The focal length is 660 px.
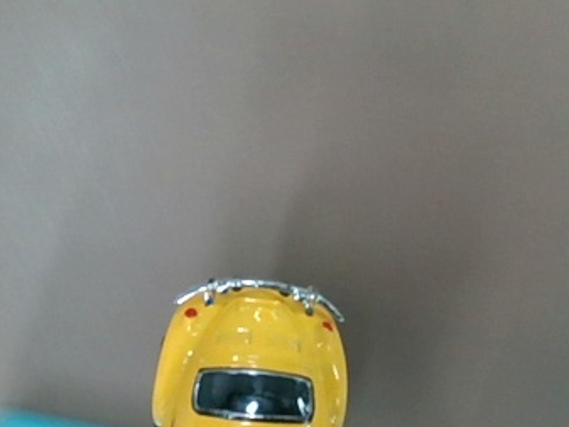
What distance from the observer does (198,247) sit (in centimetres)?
34.0

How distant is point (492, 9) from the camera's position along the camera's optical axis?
35.5 cm

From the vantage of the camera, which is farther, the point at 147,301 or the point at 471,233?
the point at 471,233

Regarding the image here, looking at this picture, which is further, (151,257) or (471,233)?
(471,233)

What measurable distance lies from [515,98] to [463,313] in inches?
4.69

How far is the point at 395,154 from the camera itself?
0.35 m

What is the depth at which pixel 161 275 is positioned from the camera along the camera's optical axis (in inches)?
13.31

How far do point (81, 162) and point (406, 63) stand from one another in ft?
0.57

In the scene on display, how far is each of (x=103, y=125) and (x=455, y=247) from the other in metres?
0.20

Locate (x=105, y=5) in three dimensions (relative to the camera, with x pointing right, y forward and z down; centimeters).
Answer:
(-8.6, 32.6, -9.9)

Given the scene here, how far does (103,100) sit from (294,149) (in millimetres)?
98

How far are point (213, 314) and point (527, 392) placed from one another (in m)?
0.28

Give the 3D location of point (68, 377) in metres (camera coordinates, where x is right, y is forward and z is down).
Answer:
(-0.113, 0.334, 0.086)

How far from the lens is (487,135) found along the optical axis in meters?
0.36

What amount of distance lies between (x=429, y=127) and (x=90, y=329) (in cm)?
20.7

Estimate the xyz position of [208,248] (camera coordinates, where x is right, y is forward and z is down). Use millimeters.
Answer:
(-40, 341, 19)

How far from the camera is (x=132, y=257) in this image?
1.100 feet

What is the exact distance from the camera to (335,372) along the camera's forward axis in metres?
0.16

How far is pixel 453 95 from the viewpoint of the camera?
0.35 meters

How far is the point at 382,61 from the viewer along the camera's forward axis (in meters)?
0.35

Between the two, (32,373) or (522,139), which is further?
(522,139)
